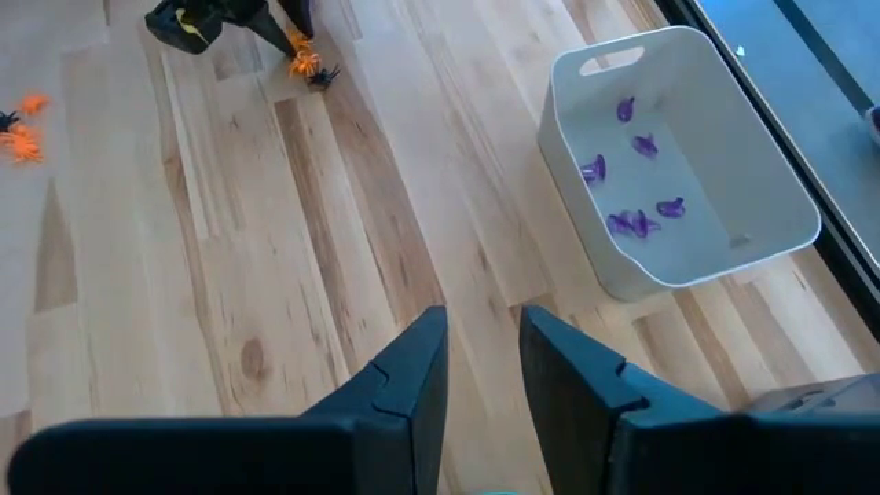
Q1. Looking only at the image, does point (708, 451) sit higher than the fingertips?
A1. No.

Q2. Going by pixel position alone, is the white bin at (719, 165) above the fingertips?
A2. Yes.

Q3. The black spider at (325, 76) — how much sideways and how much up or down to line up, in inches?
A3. Left: 5.0 in, up: 2.3 in.

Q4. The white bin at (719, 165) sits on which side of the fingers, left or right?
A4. Right.

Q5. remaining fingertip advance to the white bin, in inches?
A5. 10.8 in.

